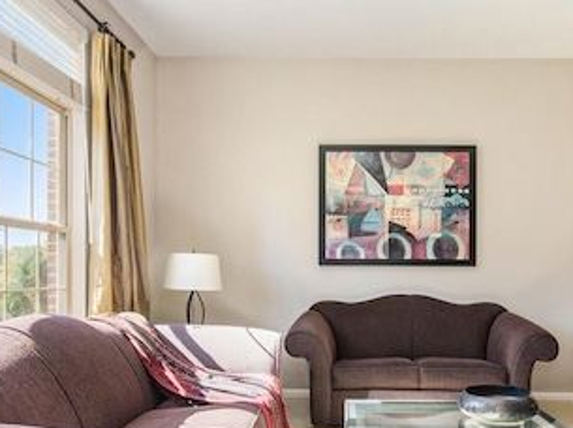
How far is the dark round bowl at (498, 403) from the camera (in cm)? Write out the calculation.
Edges: (458, 403), (538, 407)
Actual size ~ 35.5 cm
Apparent size = sqrt((538 - 458)**2 + (407 - 403)**2) = 80 px
Focal length ~ 550 px
Depth = focal length * actual size / apparent size = 550 * 35.5 / 80 = 244.1 cm
